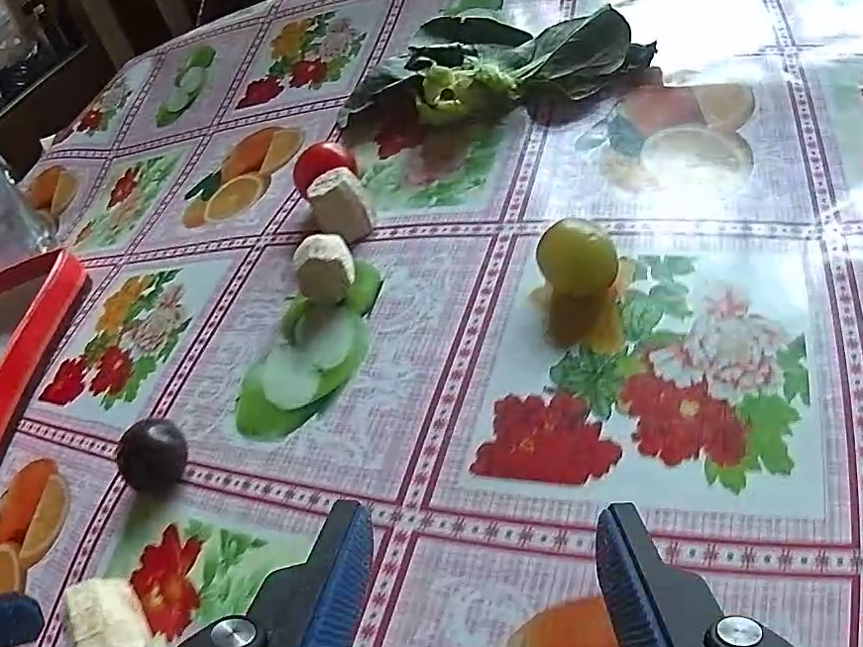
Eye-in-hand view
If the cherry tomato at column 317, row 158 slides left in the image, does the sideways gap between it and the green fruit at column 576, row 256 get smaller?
no
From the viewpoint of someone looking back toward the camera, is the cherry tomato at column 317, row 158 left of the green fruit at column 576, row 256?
no
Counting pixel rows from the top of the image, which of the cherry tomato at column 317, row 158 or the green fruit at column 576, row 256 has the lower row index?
the cherry tomato
